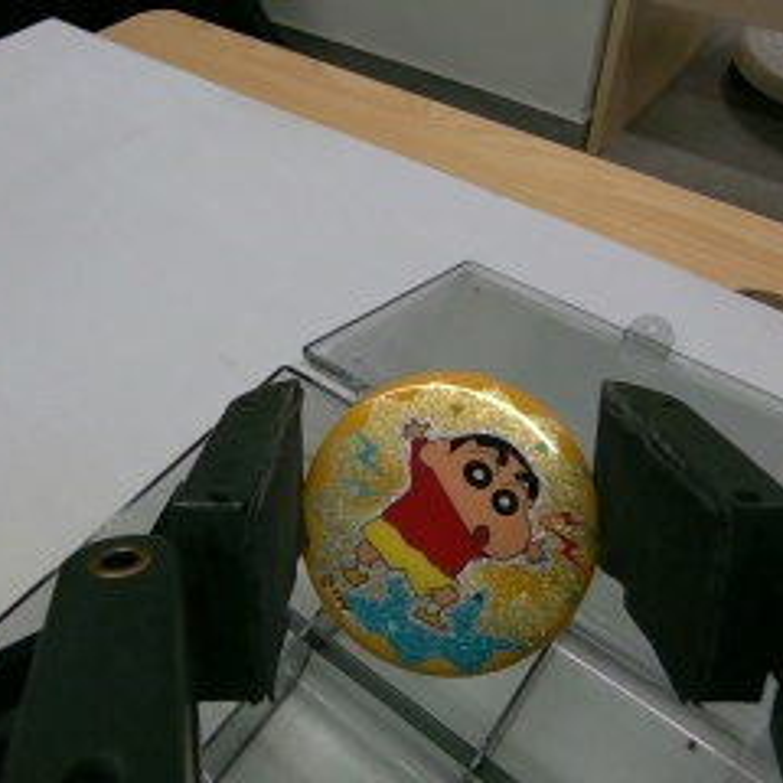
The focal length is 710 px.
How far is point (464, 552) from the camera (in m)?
0.09
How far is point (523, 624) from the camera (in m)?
0.09
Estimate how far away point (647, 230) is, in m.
0.39
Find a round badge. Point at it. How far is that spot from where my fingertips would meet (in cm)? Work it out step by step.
Where the fingertips would meet: pixel (443, 432), depth ≈ 11.2 cm
Round badge: pixel (451, 530), depth ≈ 8.7 cm
Ahead = object depth − fingertip depth = 8.7 − 11.2 = -2.5 cm
Right of the fingertips ≈ -0.1 cm
Down from the fingertips ≈ 1.1 cm
Distance = √(ahead² + right² + down²) = √((-2.5)² + (-0.1)² + 1.1²) = 2.7 cm
